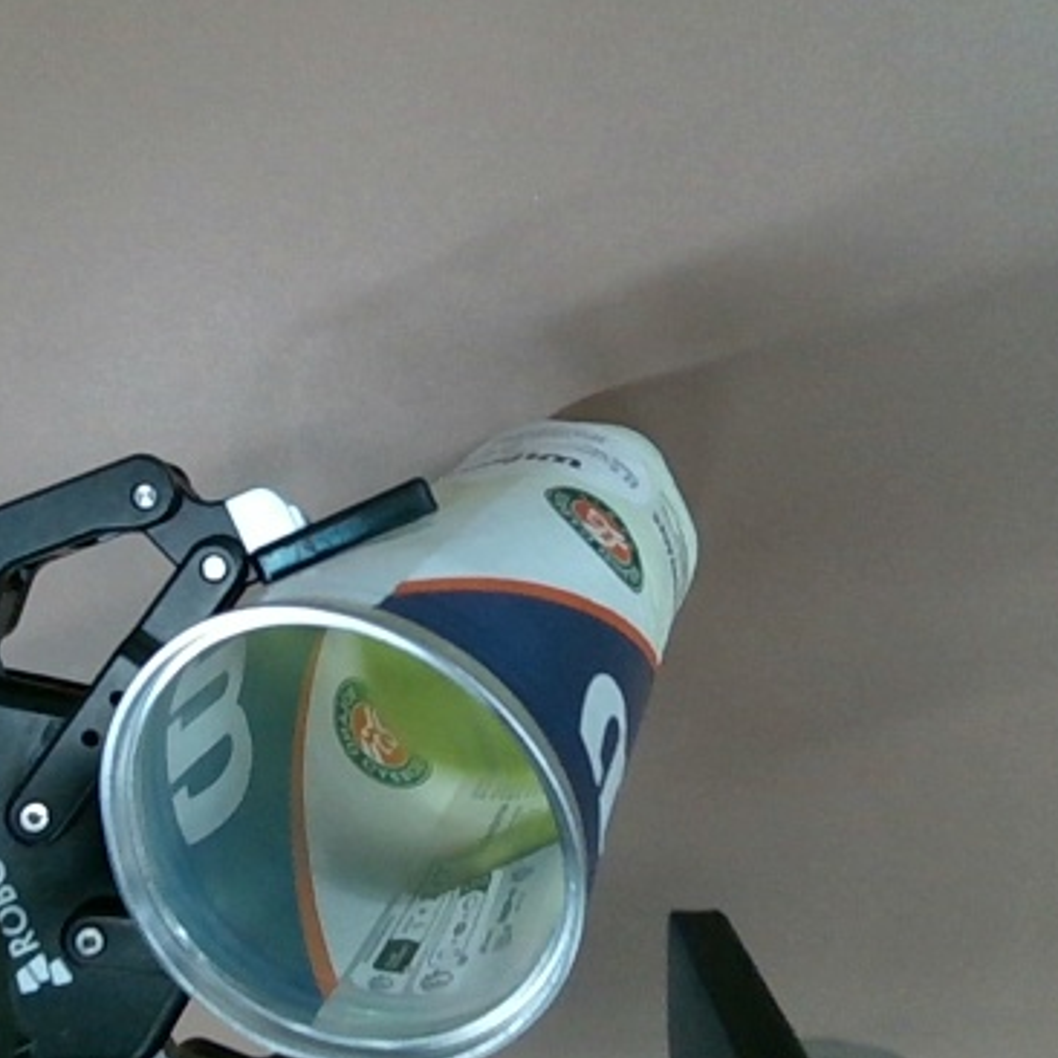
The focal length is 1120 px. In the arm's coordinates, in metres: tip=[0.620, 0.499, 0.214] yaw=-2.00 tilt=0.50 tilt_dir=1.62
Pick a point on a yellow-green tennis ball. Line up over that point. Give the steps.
Yellow-green tennis ball: at (449, 750)
Going straight down, the gripper lands at: (411, 846)
Gap right in the image: about 0.001 m
Gap up in the image: about 0.012 m
Image right, in the arm's axes = (cos(yaw), sin(yaw)) = (cos(-2.00), sin(-2.00)) = (-0.416, -0.909)
Image up, in the arm's axes = (-sin(yaw), cos(yaw)) = (0.909, -0.416)
Move = gap right * image right + gap up * image up = 0.001 * (-0.416, -0.909) + 0.012 * (0.909, -0.416) = (0.010, -0.006) m
New position = tip + move = (0.620, 0.499) + (0.010, -0.006) = (0.630, 0.493) m
Distance to move = sqrt(0.010^2 + (-0.006)^2) = 0.012 m
Lined up already (within 0.02 m)? 0.012 < 0.02, so yes
